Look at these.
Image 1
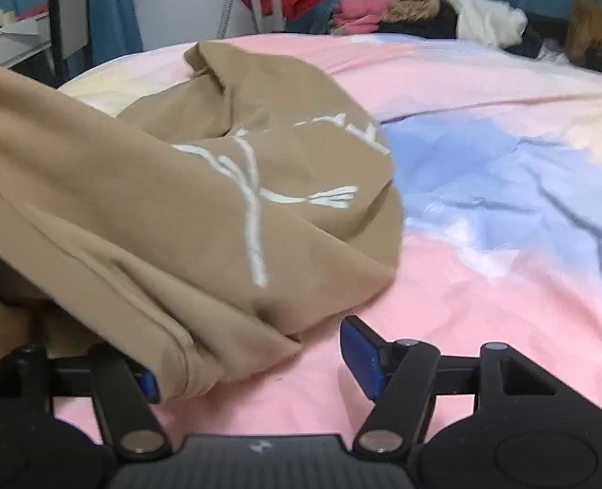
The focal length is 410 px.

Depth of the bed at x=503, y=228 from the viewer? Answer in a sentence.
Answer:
Looking through the camera, the bed at x=503, y=228 is about 301 mm away.
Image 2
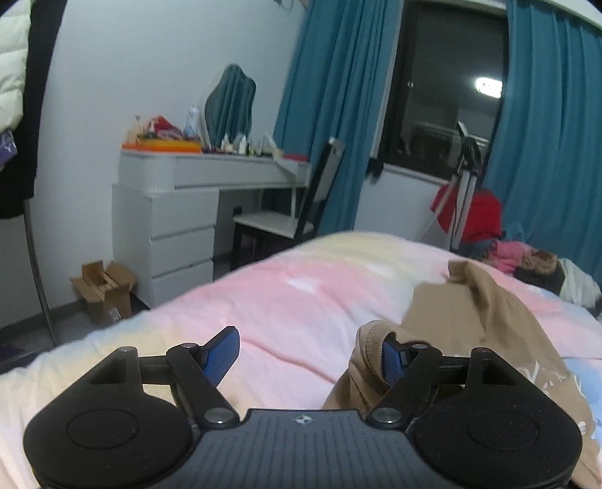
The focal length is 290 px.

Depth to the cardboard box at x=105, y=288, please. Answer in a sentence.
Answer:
In this image, the depth of the cardboard box at x=105, y=288 is roughly 1018 mm.
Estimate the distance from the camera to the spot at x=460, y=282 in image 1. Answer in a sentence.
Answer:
Measured from the camera, the spot at x=460, y=282 in image 1 is 260 mm away.
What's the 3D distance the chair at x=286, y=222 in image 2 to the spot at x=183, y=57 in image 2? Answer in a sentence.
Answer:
The direct distance between the chair at x=286, y=222 in image 2 and the spot at x=183, y=57 in image 2 works out to 1073 mm.
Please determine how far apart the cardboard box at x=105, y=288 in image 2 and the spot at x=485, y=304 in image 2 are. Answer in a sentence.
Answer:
The estimated distance from the spot at x=485, y=304 in image 2 to the cardboard box at x=105, y=288 in image 2 is 1314 mm.
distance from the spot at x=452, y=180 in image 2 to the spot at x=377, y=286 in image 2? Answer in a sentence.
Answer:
As the crow flies, the spot at x=452, y=180 in image 2 to the spot at x=377, y=286 in image 2 is 970 mm.
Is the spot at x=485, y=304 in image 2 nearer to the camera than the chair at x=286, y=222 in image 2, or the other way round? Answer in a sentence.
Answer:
Between the chair at x=286, y=222 in image 2 and the spot at x=485, y=304 in image 2, the lens is nearest to the spot at x=485, y=304 in image 2.
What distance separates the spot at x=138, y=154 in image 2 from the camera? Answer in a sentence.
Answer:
Along the camera's viewing axis, the spot at x=138, y=154 in image 2 is 942 mm out.
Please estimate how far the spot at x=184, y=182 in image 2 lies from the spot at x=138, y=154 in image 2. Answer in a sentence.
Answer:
distance from the spot at x=184, y=182 in image 2 to the spot at x=138, y=154 in image 2 is roughly 228 mm
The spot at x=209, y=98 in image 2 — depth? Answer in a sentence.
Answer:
The camera is separated from the spot at x=209, y=98 in image 2 by 1313 mm.
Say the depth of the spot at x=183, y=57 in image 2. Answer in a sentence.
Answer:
The estimated depth of the spot at x=183, y=57 in image 2 from the camera is 1081 mm.
